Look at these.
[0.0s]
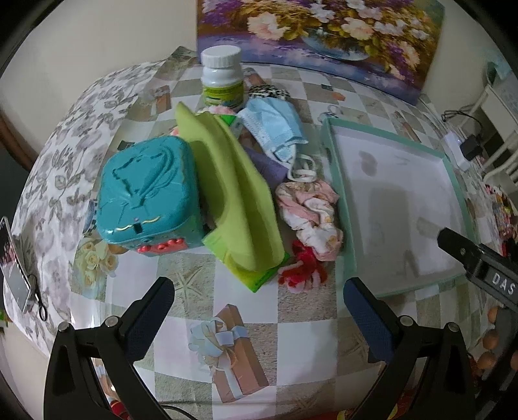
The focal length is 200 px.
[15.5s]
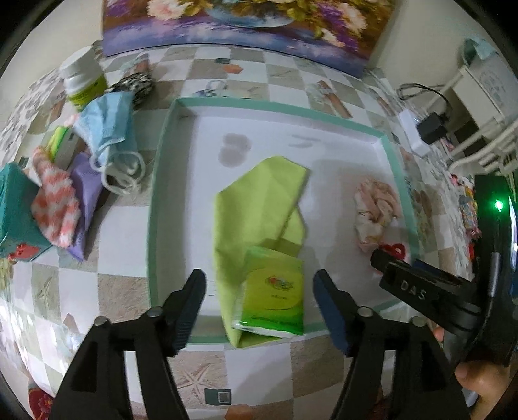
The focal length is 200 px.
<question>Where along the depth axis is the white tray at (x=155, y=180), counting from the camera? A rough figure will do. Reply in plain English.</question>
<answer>The camera is 15 cm from the white tray at (x=155, y=180).</answer>
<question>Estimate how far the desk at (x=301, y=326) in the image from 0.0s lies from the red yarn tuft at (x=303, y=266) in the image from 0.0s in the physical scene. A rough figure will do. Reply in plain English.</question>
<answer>Close to 6 cm.</answer>
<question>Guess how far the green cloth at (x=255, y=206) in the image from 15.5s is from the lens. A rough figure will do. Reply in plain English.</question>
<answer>Around 18 cm.</answer>
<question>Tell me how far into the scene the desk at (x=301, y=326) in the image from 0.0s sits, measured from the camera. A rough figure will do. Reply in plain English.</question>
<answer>I'd say 17 cm.</answer>
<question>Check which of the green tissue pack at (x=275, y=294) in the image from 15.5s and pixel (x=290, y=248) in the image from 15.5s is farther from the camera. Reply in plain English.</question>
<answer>Pixel (x=290, y=248) in the image from 15.5s is deeper.</answer>
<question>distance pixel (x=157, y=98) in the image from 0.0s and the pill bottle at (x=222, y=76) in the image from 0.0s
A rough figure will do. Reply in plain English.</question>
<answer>Looks like 16 cm.</answer>
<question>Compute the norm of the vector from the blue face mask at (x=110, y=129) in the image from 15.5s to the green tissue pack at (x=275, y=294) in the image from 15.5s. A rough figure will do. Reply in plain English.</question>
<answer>Straight line: 20 cm.</answer>
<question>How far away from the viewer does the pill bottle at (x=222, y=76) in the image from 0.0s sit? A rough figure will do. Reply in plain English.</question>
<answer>It's about 20 cm away.</answer>
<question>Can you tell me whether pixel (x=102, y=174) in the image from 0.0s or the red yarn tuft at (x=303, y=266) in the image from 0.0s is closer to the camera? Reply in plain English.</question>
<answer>Pixel (x=102, y=174) in the image from 0.0s, it seems.</answer>
